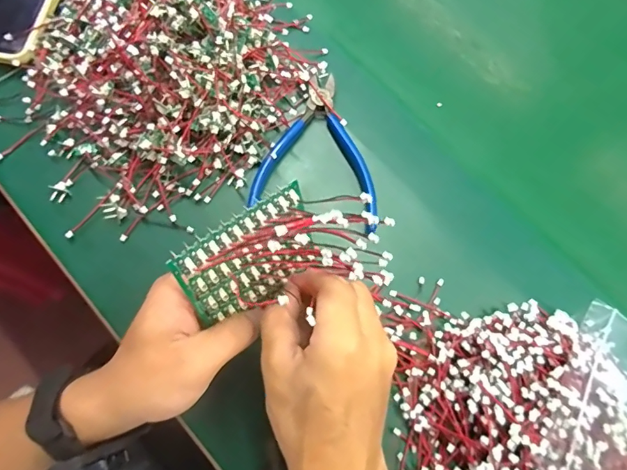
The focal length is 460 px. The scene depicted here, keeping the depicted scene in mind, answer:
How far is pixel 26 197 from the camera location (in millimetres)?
366

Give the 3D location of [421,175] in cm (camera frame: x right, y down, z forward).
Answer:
(23.9, -13.1, 100.9)

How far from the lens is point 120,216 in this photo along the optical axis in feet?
1.177

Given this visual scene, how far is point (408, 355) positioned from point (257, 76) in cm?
24.9

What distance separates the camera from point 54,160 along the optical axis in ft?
1.232

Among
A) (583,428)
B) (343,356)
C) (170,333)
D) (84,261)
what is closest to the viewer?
(343,356)

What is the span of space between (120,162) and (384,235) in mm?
691

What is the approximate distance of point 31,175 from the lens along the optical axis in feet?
1.214

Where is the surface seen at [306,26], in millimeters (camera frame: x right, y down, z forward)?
(-6, -193, 422)

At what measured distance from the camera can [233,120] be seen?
0.364 metres

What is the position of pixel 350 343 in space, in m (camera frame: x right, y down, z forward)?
(0.019, 0.055, 0.231)

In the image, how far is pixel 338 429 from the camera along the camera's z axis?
232mm

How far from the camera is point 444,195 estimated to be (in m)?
0.974

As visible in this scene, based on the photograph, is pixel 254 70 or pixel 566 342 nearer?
pixel 566 342

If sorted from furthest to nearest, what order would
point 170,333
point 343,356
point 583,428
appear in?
point 583,428
point 170,333
point 343,356

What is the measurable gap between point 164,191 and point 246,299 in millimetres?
137

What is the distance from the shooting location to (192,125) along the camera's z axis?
360 millimetres

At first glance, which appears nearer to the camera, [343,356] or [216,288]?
[343,356]

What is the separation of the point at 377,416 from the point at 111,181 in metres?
0.273

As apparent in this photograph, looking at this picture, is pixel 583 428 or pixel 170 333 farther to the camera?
pixel 583 428

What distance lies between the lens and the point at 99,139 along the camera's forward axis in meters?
0.374

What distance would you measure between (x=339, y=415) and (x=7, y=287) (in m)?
1.163

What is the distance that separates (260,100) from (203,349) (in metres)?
0.212
